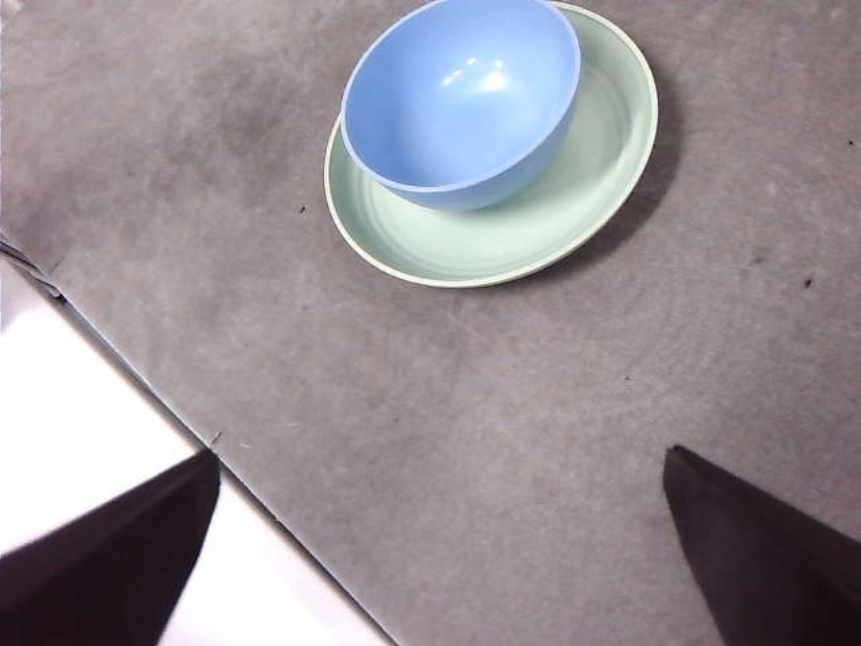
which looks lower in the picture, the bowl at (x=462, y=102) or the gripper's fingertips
the gripper's fingertips
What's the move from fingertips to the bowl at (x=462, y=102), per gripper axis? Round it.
0.01 metres right, 0.06 metres up and 0.30 metres forward
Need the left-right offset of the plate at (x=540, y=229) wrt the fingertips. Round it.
0.06 metres right
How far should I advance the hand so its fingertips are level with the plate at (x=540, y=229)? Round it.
0.23 metres
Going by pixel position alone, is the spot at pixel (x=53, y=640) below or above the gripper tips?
below
